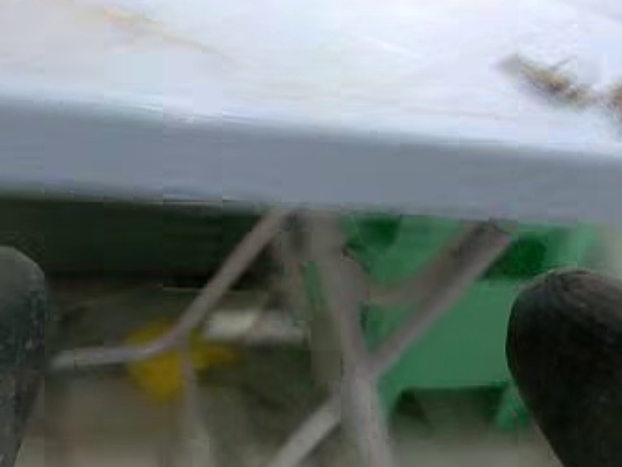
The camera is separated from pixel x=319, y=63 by 41 centimeters.
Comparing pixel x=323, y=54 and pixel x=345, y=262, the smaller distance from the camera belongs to pixel x=323, y=54.
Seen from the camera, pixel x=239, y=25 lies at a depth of 44 centimeters.
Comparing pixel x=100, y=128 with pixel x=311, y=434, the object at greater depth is pixel x=311, y=434.
